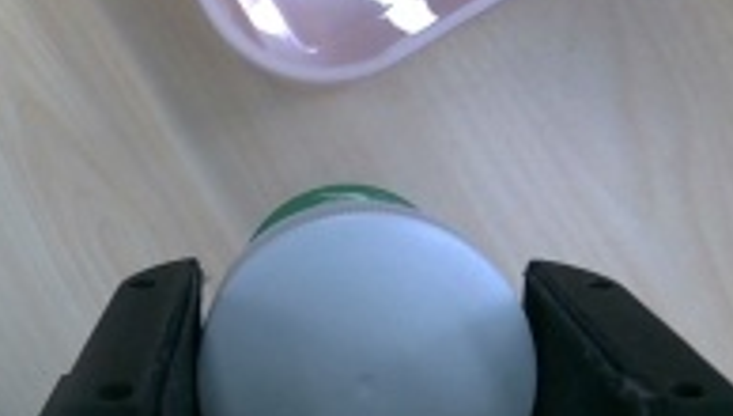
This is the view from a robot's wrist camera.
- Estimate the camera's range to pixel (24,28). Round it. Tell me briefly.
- Along the camera's viewing axis, pixel (24,28) is 28 cm out.
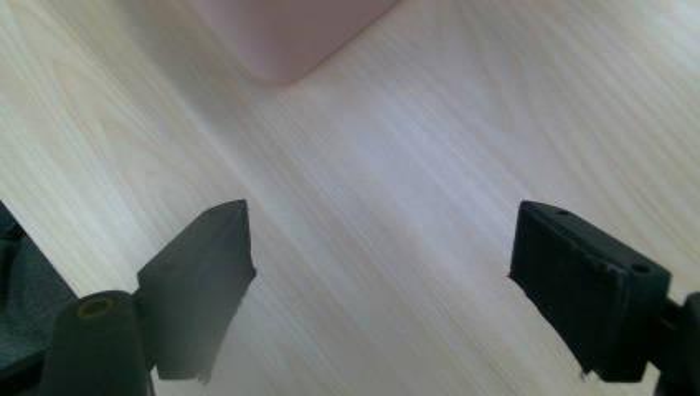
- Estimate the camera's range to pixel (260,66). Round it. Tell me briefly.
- Along the camera's viewing axis, pixel (260,66) is 19 cm out.
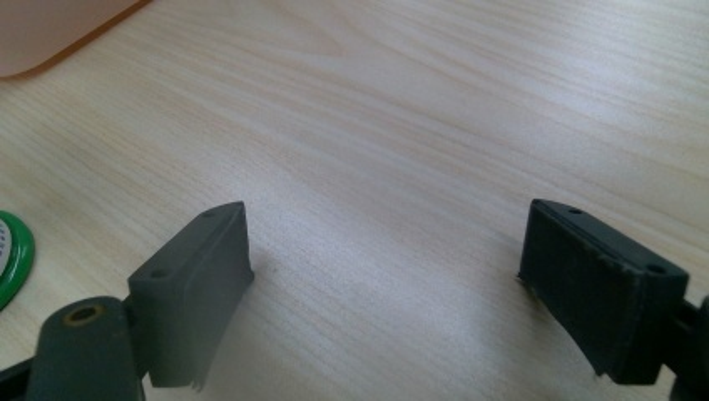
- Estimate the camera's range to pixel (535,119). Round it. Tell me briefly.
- Along the camera's viewing axis, pixel (535,119) is 13 cm out.
